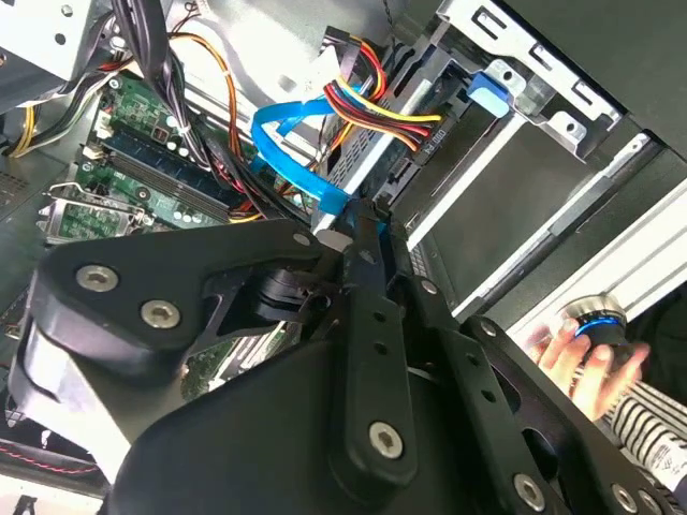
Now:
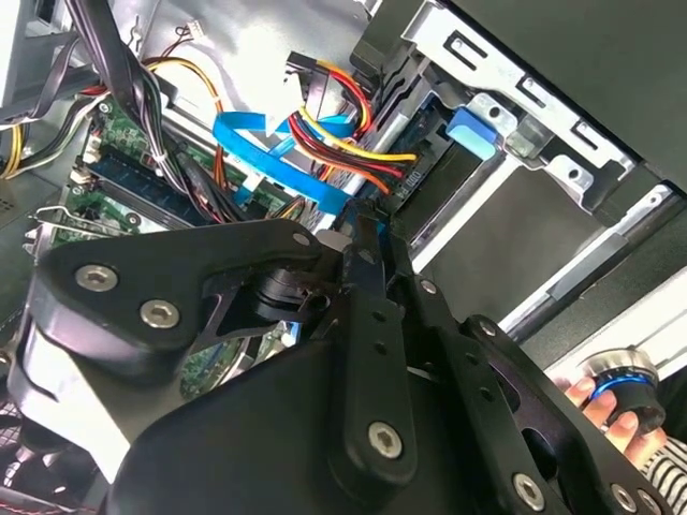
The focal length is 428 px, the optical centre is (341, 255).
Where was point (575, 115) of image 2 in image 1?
[575, 76]
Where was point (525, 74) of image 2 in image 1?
[537, 42]
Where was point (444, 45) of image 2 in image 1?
[472, 19]
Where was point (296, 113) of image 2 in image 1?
[333, 82]
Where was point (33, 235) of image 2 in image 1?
[47, 212]
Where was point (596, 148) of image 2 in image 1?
[591, 104]
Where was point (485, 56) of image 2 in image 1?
[505, 27]
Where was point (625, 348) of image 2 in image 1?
[597, 294]
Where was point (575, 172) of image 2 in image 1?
[572, 125]
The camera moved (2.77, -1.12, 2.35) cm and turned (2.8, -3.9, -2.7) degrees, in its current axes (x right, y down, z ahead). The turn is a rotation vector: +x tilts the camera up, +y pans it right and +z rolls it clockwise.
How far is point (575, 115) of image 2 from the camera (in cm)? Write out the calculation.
Same point in image 1: (575, 76)
Lens distortion: small
With the camera's turn undone = (575, 76) rotated by (-2.8, 3.9, 2.7) degrees = (617, 105)
Disparity in x = 617 − 575 = 42 px
Pixels from centre = 617 − 341 = 276 px
Depth = (focal length × move right − pixels from centre × move ahead) / disparity = (428 × 2.77 − 276 × 2.35) / 42 = (1185.56 − 648.6) / 42 = 536.96 / 42 = 12.8 cm
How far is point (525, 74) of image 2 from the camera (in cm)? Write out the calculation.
Same point in image 1: (537, 42)
Lens distortion: small
With the camera's turn undone = (537, 42) rotated by (-2.8, 3.9, 2.7) degrees = (578, 71)
Disparity in x = 578 − 525 = 53 px
Pixels from centre = 578 − 341 = 237 px
Depth = (focal length × move right − pixels from centre × move ahead) / disparity = (428 × 2.77 − 237 × 2.35) / 53 = (1185.56 − 556.95) / 53 = 628.61 / 53 = 11.9 cm
